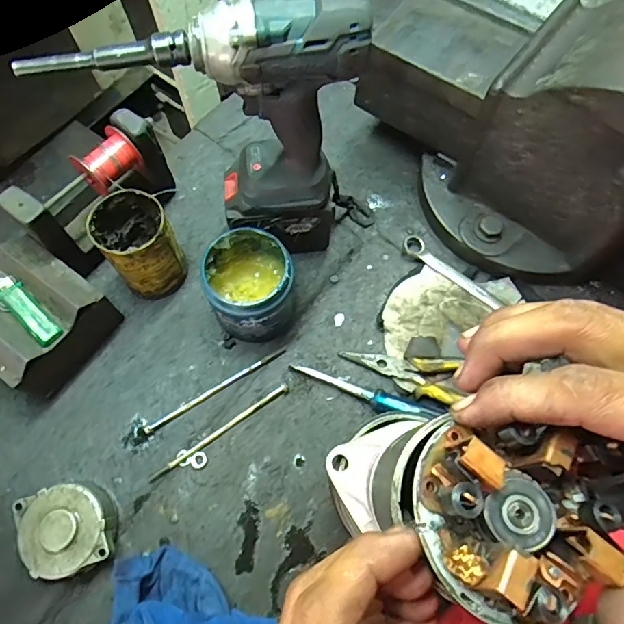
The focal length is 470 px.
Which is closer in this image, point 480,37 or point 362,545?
point 362,545

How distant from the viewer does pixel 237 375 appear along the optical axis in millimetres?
514

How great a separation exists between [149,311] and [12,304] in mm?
142

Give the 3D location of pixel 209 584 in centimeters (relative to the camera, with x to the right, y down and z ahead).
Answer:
(-9.6, 25.3, 44.4)

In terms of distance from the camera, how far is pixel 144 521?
47.0 cm

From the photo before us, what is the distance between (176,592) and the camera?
44.5 centimetres

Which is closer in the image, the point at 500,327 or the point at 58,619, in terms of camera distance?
the point at 500,327

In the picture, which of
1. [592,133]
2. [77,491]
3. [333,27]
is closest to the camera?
[333,27]

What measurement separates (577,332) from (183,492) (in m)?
0.415

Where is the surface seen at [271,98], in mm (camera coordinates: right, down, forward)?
(-32, -170, 368)

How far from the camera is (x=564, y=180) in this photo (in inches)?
18.24

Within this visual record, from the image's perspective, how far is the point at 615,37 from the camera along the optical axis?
1.261 feet

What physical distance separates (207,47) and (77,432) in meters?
0.397

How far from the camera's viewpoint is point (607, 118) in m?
0.365

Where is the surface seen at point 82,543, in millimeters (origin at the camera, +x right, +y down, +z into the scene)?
(-208, 209, 426)

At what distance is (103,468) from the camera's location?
484 millimetres

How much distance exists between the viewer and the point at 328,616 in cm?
15.7

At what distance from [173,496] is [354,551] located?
1.177 ft

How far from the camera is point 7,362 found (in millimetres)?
439

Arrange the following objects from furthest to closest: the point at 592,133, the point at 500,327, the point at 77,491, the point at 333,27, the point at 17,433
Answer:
1. the point at 17,433
2. the point at 77,491
3. the point at 592,133
4. the point at 333,27
5. the point at 500,327

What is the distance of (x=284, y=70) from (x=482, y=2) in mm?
555

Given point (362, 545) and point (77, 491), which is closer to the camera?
point (362, 545)

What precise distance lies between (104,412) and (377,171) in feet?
1.459
